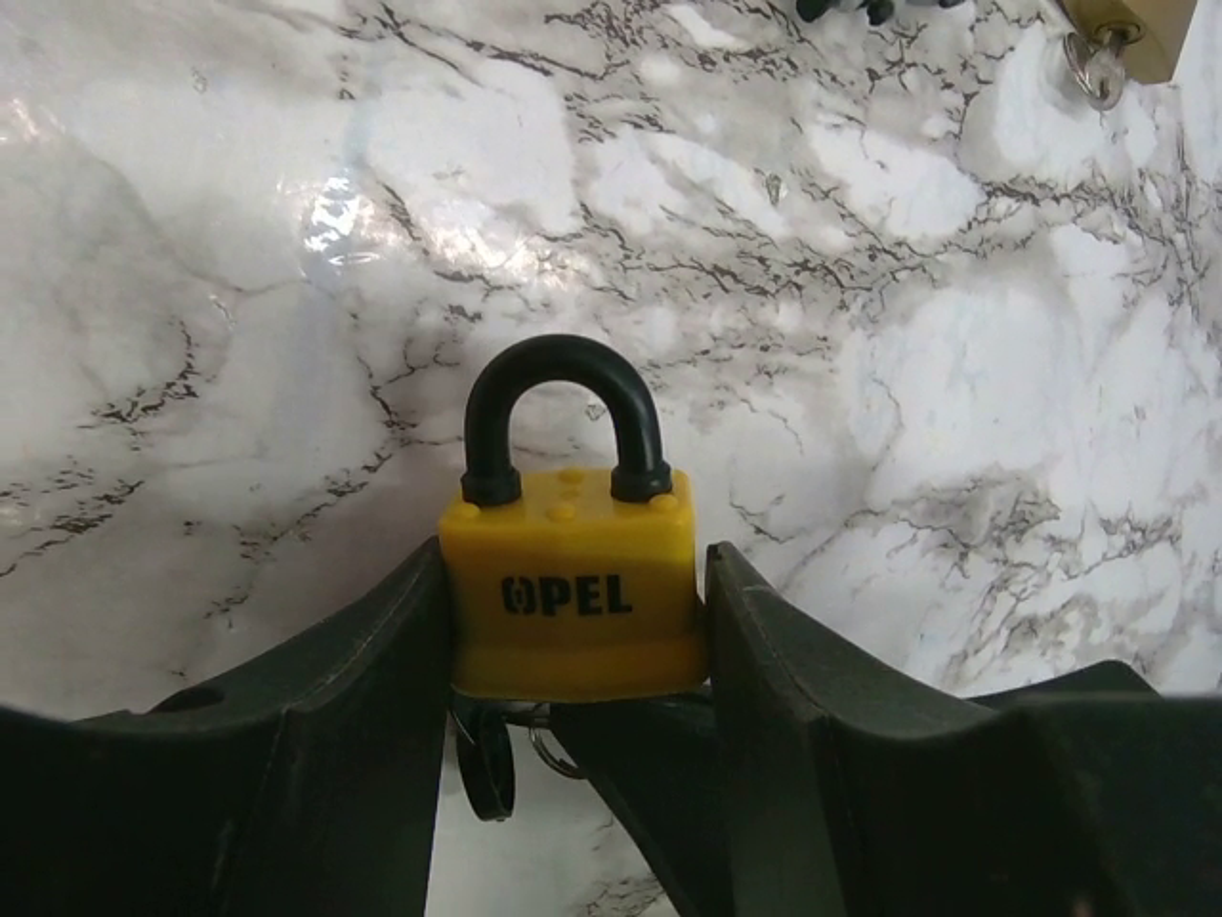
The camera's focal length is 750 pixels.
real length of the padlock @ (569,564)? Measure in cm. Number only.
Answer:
6.3
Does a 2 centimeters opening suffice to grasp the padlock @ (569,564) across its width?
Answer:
Nope.
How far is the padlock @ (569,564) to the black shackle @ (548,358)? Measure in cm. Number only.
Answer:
3.4
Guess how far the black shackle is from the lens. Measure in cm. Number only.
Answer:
12.2
